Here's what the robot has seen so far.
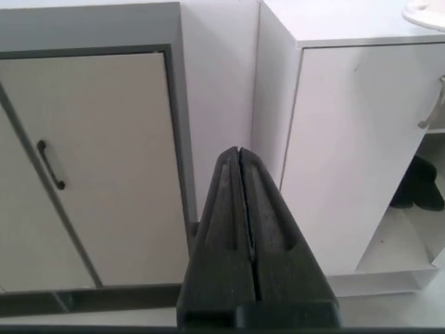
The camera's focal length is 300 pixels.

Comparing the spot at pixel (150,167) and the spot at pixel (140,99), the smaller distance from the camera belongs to the spot at pixel (140,99).
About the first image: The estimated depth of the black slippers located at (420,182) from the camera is 57.7cm.
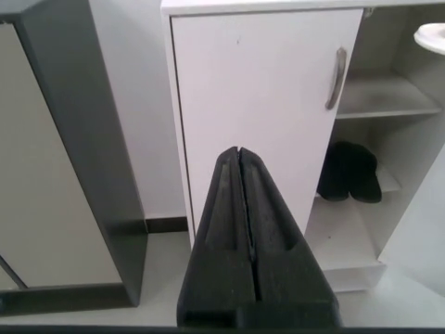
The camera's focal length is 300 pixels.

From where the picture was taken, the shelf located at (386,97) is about 45.8cm away.
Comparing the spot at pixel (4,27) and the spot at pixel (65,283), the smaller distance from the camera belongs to the spot at pixel (4,27).
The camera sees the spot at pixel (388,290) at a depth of 66.0cm.
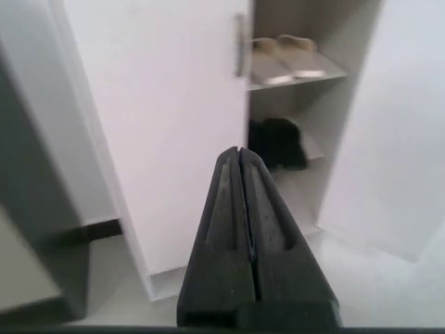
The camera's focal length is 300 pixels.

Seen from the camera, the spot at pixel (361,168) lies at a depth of 50.5cm.
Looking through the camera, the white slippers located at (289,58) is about 48.2cm away.
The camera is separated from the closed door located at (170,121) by 37.7cm.
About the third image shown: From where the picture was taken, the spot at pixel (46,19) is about 45.4cm away.
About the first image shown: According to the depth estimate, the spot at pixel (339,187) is 46.3cm from the camera.
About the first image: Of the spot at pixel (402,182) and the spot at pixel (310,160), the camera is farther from the spot at pixel (402,182).
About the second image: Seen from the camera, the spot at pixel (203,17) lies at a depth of 29.0cm.
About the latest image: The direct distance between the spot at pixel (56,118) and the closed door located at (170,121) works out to 28.4cm.
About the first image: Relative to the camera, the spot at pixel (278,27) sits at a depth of 38.3cm.
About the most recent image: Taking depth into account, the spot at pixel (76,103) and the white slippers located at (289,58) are 37.0cm apart.
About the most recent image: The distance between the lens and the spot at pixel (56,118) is 53.7cm.
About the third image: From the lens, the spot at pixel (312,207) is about 62.6cm away.
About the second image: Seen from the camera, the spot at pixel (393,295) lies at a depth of 65.4cm.
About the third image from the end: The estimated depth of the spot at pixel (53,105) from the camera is 34.3cm.
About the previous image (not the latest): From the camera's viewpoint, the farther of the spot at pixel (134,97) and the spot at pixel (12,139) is the spot at pixel (134,97).
